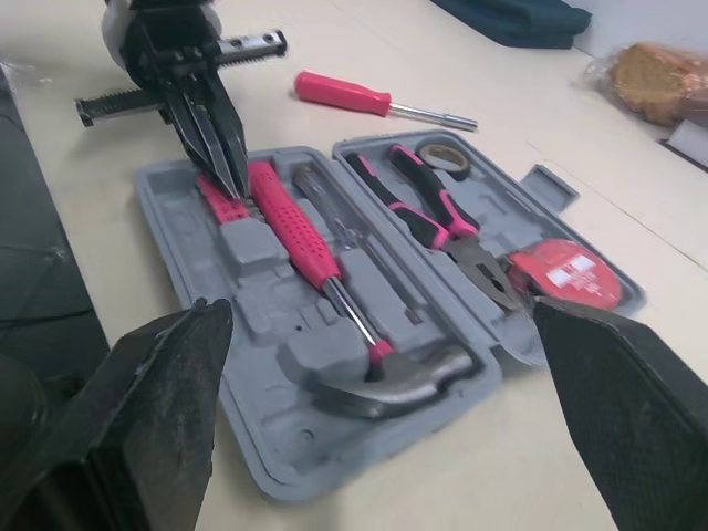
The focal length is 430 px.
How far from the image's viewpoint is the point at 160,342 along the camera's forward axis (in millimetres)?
69

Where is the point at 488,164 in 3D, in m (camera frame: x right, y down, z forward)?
(0.101, -0.081, 0.329)

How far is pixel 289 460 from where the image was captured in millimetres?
160

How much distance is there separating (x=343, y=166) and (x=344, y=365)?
147mm

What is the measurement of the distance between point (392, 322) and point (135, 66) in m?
0.205

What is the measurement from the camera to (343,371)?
0.189 meters

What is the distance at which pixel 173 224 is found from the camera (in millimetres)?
229

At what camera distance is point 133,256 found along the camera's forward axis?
0.707 ft

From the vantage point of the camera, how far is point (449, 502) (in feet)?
0.560

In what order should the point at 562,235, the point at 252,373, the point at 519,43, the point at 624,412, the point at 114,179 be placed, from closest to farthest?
the point at 624,412, the point at 252,373, the point at 114,179, the point at 562,235, the point at 519,43

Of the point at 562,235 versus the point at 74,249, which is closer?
the point at 74,249

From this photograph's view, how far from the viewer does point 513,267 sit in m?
0.258

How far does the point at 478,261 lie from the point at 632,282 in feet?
0.324

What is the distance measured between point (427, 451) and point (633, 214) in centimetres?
31.1

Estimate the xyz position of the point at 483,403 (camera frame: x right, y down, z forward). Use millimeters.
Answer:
(61, 62, 204)

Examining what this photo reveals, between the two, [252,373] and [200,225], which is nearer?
[252,373]

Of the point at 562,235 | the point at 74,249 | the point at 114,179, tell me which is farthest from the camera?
the point at 562,235

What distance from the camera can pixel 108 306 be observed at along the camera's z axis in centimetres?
19.4

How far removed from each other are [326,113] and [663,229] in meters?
0.304

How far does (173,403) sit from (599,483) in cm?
7.4

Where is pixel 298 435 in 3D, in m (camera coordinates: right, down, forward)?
(-0.022, 0.064, 0.168)

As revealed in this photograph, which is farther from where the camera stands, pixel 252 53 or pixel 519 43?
pixel 519 43

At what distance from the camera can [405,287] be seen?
0.229 metres
